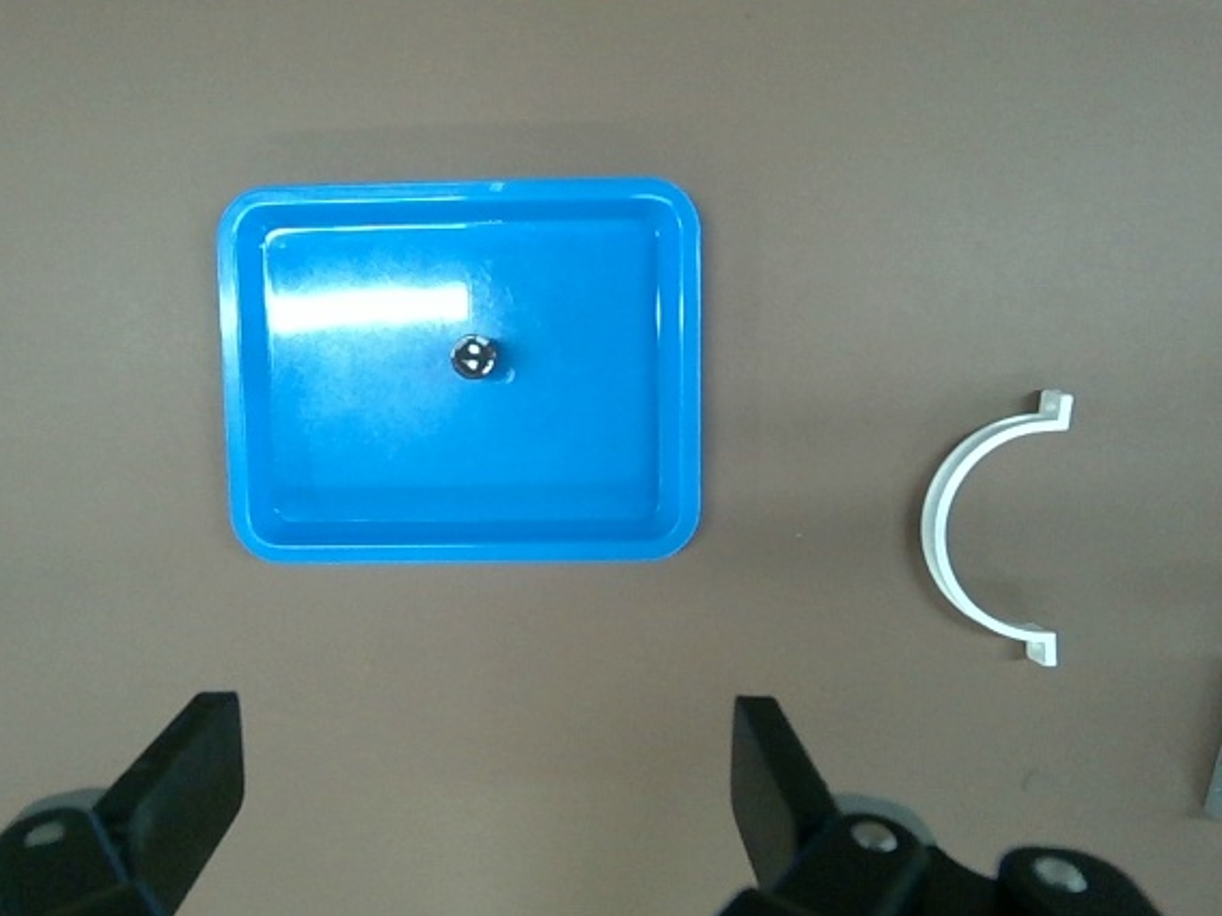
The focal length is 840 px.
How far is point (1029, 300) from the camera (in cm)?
59.5
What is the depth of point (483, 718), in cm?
63.4
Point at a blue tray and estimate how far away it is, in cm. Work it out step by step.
Position in the image: (462, 363)
Edges: (226, 372), (700, 368)
Span in the image = √((700 − 226)² + (372 − 368)²) = 474 px
Actual span ≈ 33.3 cm
Depth = focal length × actual span ÷ span in the image = 840 × 33.3 ÷ 474 = 59.0 cm
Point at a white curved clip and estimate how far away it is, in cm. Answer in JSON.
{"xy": [1057, 406], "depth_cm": 57.6}
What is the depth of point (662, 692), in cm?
62.9
